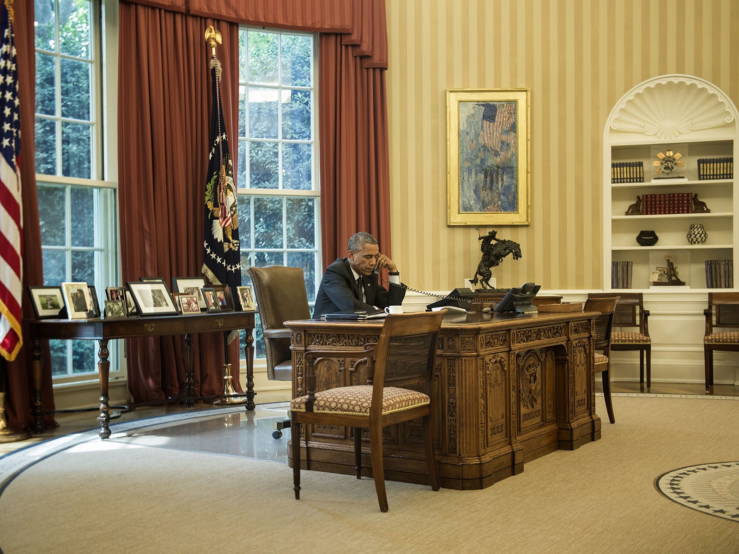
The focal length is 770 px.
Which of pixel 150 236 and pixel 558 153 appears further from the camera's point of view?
pixel 558 153

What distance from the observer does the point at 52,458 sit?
14.7ft

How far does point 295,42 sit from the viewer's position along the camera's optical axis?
751cm

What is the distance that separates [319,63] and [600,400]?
13.2 feet

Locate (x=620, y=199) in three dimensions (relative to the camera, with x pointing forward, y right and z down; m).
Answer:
(7.96, 2.59, -0.80)

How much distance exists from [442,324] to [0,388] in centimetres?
312

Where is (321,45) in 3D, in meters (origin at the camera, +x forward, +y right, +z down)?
(7.42, -0.46, -2.22)

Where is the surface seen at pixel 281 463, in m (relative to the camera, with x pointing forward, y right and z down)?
(4.28, -0.49, 1.04)

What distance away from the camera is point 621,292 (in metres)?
7.58

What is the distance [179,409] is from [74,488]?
2.44 metres

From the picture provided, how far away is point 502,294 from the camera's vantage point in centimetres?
704

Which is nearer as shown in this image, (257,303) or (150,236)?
(257,303)

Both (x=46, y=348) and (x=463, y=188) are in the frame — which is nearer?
(x=46, y=348)

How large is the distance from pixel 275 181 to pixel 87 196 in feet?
5.94

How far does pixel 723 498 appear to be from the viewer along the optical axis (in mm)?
3465

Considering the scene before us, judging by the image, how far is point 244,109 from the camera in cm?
728

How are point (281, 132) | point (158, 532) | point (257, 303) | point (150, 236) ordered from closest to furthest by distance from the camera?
point (158, 532)
point (257, 303)
point (150, 236)
point (281, 132)

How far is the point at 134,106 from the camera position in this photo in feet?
20.6

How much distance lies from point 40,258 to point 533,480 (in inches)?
150

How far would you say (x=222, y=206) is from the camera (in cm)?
652

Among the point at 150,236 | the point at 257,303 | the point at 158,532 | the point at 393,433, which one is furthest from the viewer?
the point at 150,236

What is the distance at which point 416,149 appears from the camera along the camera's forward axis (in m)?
7.82

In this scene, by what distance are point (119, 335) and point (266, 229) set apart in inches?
96.4
